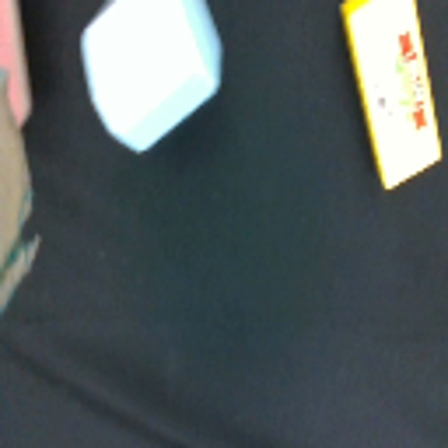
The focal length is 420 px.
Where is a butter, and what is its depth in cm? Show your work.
Location: (400, 85)
Edges: (361, 96), (430, 82)
Span in pixels = √((430 - 361)² + (96 - 82)²) = 70 px
Actual span ≈ 4.1 cm
Distance from the camera = focal length × actual span / span in pixels = 420 × 4.1 / 70 = 24.6 cm
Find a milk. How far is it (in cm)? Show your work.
Location: (155, 68)
Edges: (89, 77), (218, 77)
Span in pixels = 218 - 89 = 129 px
Actual span ≈ 6.7 cm
Distance from the camera = focal length × actual span / span in pixels = 420 × 6.7 / 129 = 21.8 cm
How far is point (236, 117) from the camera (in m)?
0.288
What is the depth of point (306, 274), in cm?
33.2
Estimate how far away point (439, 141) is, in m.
0.295
